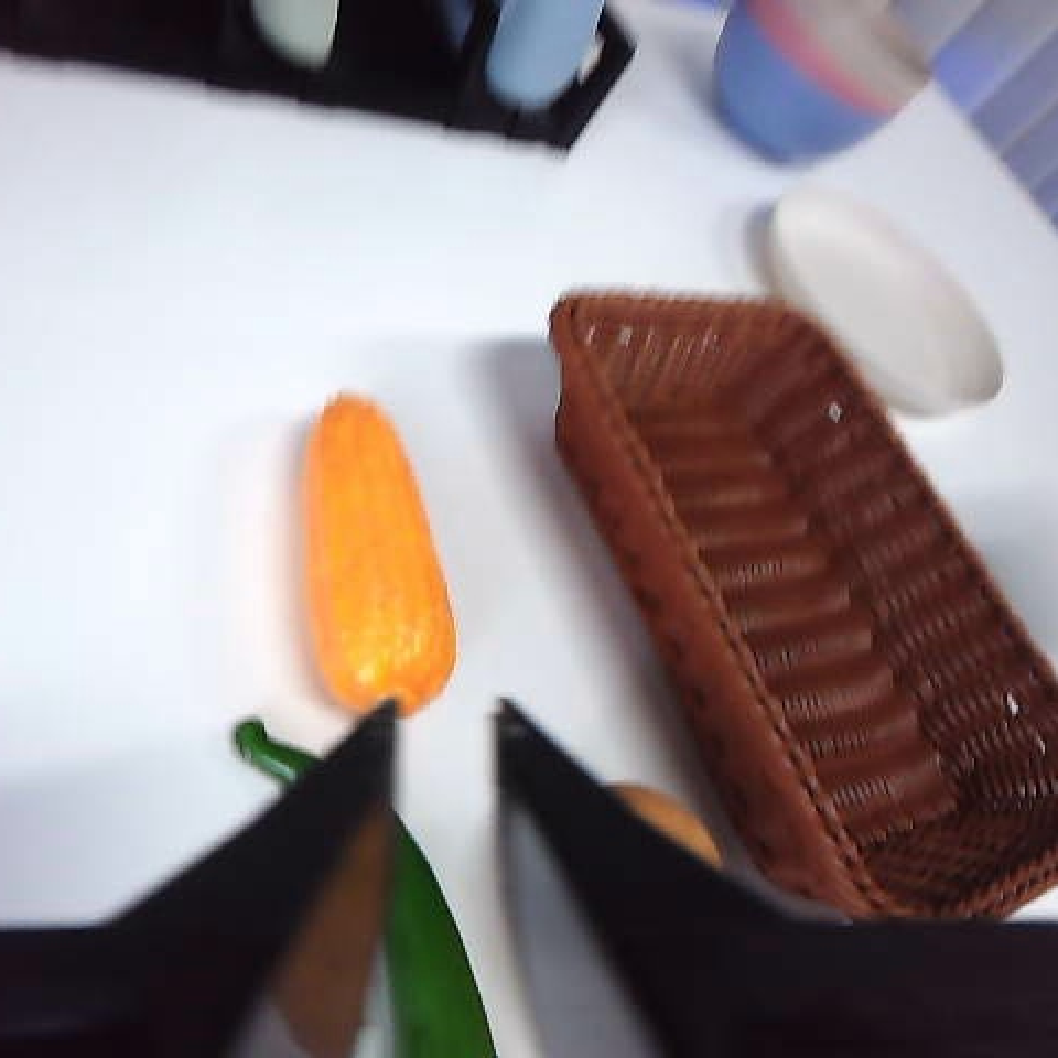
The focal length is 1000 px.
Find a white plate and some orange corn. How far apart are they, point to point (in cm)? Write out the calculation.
White plate: pixel (882, 298), depth ≈ 72.9 cm
Orange corn: pixel (369, 554), depth ≈ 34.2 cm
Gap across the image ≈ 38.5 cm
Depth gap = 72.9 - 34.2 = 38.7 cm
Distance = sqrt(gap across the image^2 + depth gap^2) = sqrt(38.5^2 + 38.7^2) = 54.6 cm
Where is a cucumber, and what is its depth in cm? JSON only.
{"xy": [430, 951], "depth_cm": 29.2}
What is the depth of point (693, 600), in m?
0.365
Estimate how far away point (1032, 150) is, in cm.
108.7
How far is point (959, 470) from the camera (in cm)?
64.9
